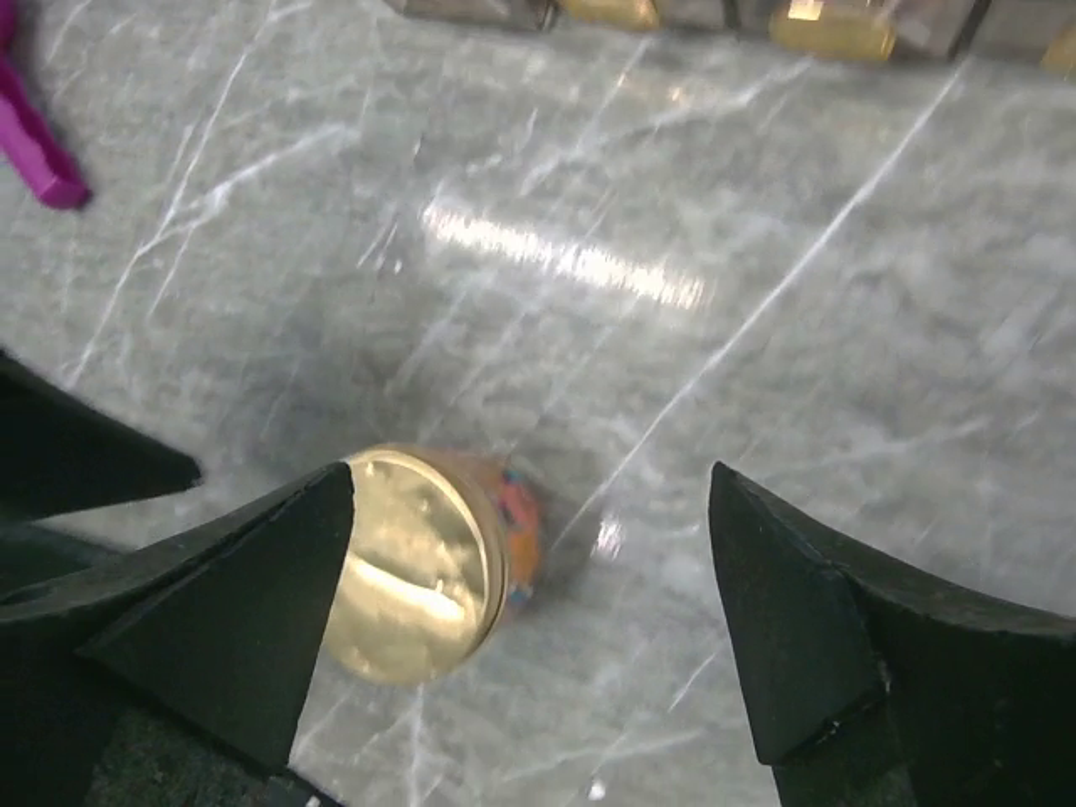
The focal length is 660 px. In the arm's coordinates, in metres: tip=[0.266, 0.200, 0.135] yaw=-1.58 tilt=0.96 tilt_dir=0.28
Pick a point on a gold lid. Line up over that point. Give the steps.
Gold lid: at (421, 592)
Where the gripper would land: (659, 453)
Error right in the picture: about -0.066 m
Error up in the picture: about -0.046 m
Picture right, in the arm's axes = (cos(yaw), sin(yaw)) = (cos(-1.58), sin(-1.58)) = (-0.009, -1.000)
Picture up, in the arm's axes = (-sin(yaw), cos(yaw)) = (1.000, -0.009)
Move = error right * picture right + error up * picture up = -0.066 * (-0.009, -1.000) + (-0.046) * (1.000, -0.009) = (-0.045, 0.066) m
Goal = tip + move = (0.266, 0.200) + (-0.045, 0.066) = (0.221, 0.266) m
Distance to move = sqrt((-0.045)^2 + 0.066^2) = 0.080 m
Lined up already (within 0.02 m)? 0.080 >= 0.02, so no
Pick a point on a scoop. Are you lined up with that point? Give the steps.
Scoop: at (42, 163)
Where the gripper would land: (659, 453)
Error right in the picture: about -0.340 m
Error up in the picture: about 0.154 m
Picture right, in the arm's axes = (cos(yaw), sin(yaw)) = (cos(-1.58), sin(-1.58)) = (-0.009, -1.000)
Picture up, in the arm's axes = (-sin(yaw), cos(yaw)) = (1.000, -0.009)
Move = error right * picture right + error up * picture up = -0.340 * (-0.009, -1.000) + 0.154 * (1.000, -0.009) = (0.157, 0.339) m
Goal = tip + move = (0.266, 0.200) + (0.157, 0.339) = (0.423, 0.539) m
Distance to move = sqrt(0.157^2 + 0.339^2) = 0.374 m
Lined up (within 0.02 m)? 0.374 >= 0.02, so no
